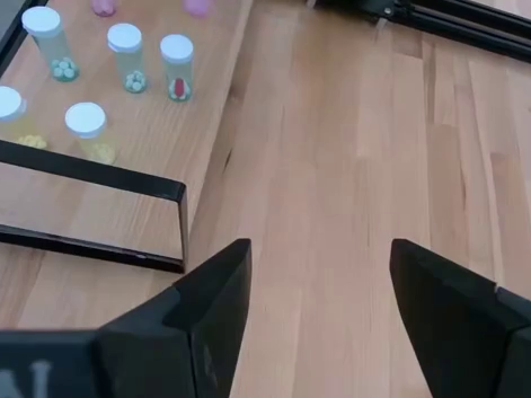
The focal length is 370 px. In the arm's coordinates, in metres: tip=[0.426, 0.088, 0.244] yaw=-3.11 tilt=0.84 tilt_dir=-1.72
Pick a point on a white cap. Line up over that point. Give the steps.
White cap: pixel (83, 114)
Spot straight below the gripper: (244, 341)
Error right in the image ≈ -0.137 m
Error up in the image ≈ 0.140 m
Image right, in the arm's axes = (cos(yaw), sin(yaw)) = (cos(-3.11), sin(-3.11)) = (-1.000, -0.032)
Image up, in the arm's axes = (-sin(yaw), cos(yaw)) = (0.032, -1.000)
Move = error right × image right + error up × image up = -0.137 × (-1.000, -0.032) + 0.140 × (0.032, -1.000) = (0.141, -0.136) m
Goal = tip + move = (0.426, 0.088) + (0.141, -0.136) = (0.567, -0.048) m
Length of the move = √(0.141² + (-0.136)²) = 0.196 m
Lined up before moving (within 0.02 m)? 0.196 ≥ 0.02, so no
